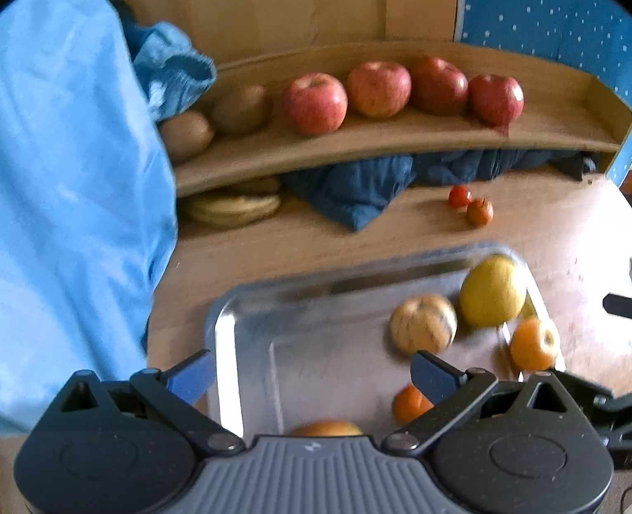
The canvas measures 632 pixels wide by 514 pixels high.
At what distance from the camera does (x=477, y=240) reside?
0.29 metres

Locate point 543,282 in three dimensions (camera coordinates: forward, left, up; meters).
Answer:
(0.256, -0.238, -0.022)

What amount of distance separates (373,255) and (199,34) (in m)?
0.30

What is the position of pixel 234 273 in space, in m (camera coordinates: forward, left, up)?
(0.295, 0.081, -0.016)

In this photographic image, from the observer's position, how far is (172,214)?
0.29m

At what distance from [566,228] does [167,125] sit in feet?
1.53

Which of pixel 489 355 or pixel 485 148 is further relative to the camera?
pixel 485 148

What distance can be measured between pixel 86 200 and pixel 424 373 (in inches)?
10.72

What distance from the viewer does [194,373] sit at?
105 millimetres

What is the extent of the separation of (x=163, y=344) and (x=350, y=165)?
0.25m

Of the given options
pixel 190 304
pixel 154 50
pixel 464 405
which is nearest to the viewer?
pixel 464 405

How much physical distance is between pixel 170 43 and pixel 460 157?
12.59 inches

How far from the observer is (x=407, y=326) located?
212 mm

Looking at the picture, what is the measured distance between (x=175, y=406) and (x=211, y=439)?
0.059 ft

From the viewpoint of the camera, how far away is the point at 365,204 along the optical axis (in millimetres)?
307

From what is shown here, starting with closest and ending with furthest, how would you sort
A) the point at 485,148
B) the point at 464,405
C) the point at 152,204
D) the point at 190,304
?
1. the point at 464,405
2. the point at 152,204
3. the point at 190,304
4. the point at 485,148

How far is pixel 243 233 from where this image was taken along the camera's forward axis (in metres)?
0.32

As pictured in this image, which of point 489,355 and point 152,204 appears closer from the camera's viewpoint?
point 489,355

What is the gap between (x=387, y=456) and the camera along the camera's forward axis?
0.05 meters

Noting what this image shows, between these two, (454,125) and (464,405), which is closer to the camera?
(464,405)

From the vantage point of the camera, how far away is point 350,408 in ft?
0.72

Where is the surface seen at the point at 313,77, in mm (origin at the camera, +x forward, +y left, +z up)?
(259, 2, 172)

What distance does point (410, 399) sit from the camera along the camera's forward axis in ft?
0.64
